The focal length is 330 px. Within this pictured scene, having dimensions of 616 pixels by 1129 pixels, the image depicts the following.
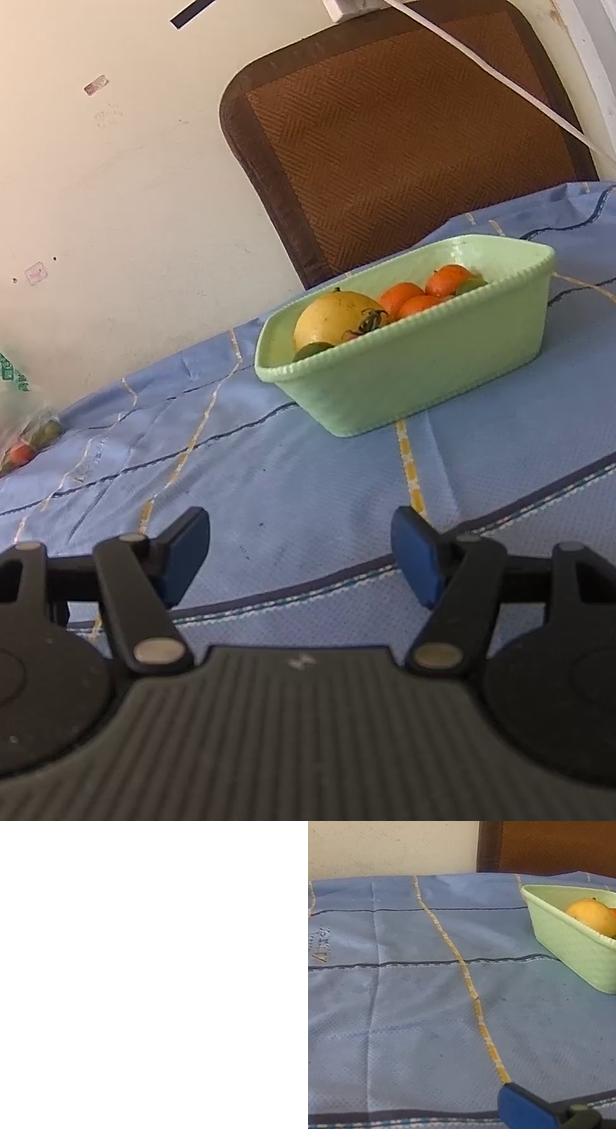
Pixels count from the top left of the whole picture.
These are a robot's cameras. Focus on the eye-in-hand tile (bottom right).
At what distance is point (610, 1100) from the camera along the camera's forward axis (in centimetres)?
17.7

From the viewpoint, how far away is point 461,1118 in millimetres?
157

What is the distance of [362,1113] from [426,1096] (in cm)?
3.6

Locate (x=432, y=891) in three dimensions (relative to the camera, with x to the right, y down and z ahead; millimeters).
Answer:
(-42, -128, 494)

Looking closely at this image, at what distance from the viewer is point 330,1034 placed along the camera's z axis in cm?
20.0

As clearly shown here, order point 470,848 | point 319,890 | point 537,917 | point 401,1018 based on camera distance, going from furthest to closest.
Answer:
1. point 470,848
2. point 319,890
3. point 537,917
4. point 401,1018

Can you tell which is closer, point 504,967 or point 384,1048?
point 384,1048

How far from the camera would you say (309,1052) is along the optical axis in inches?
7.24

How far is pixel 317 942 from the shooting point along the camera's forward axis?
0.314 m

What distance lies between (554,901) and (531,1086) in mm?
266

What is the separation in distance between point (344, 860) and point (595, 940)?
0.391 metres

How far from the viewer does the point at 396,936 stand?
0.342 m

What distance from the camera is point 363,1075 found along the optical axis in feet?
0.570

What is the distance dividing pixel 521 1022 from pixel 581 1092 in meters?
0.069

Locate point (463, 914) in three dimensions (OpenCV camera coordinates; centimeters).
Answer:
(0.3, -7.8, 42.3)

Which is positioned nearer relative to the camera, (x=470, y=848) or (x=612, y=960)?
(x=612, y=960)

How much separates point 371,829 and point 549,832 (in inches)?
11.26

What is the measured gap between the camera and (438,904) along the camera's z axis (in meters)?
0.464

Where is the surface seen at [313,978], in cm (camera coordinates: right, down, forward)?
(-12.2, 0.2, 25.5)

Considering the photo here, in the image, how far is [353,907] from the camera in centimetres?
42.8

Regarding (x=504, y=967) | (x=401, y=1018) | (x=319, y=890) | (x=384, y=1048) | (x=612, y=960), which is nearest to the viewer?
(x=384, y=1048)

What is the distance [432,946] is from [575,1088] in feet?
0.645
